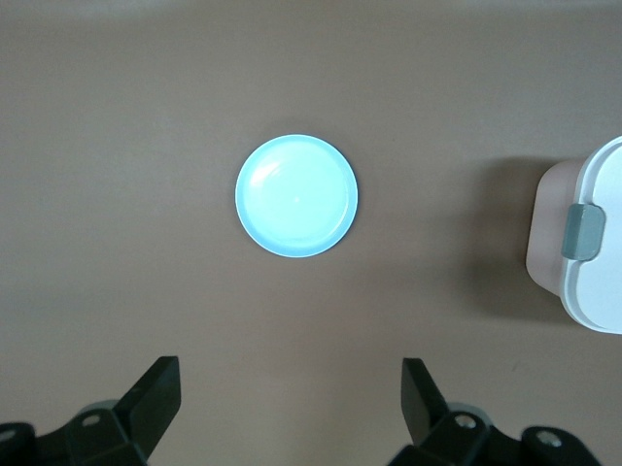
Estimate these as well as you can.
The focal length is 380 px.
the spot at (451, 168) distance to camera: 578 mm
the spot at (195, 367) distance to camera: 633 mm
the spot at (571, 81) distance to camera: 557 mm
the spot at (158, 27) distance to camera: 562 mm
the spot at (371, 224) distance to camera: 593 mm
